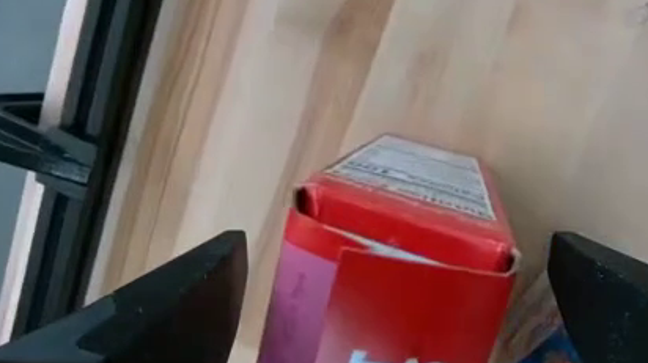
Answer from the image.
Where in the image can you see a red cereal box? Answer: (395, 305)
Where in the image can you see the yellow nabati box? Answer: I don't see a yellow nabati box.
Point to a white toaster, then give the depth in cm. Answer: This image doesn't seem to have a white toaster in it.
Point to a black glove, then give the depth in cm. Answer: I can't see the black glove here.
